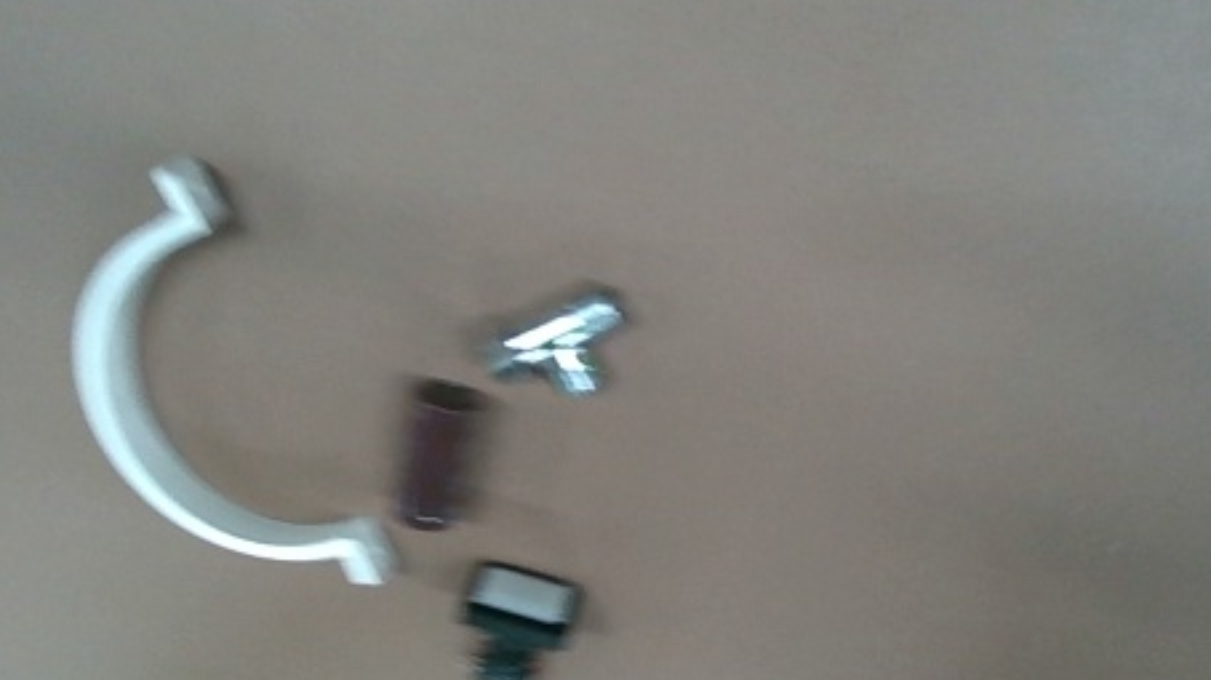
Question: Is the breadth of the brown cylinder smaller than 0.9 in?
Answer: no

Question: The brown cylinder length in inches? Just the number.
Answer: 2.5

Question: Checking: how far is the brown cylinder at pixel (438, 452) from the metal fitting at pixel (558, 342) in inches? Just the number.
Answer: 2.9

